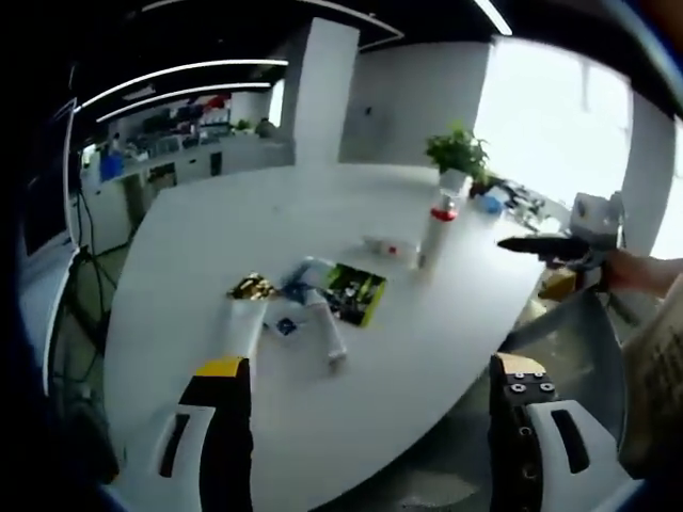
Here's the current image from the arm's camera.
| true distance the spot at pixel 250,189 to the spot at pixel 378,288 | 62.3 cm |
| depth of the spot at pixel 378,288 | 36.9 cm |
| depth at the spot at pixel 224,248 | 40.1 cm |
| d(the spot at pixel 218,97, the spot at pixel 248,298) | 549.3 cm |
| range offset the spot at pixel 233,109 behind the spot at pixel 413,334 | 328.1 cm |
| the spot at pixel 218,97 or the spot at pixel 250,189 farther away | the spot at pixel 218,97 |
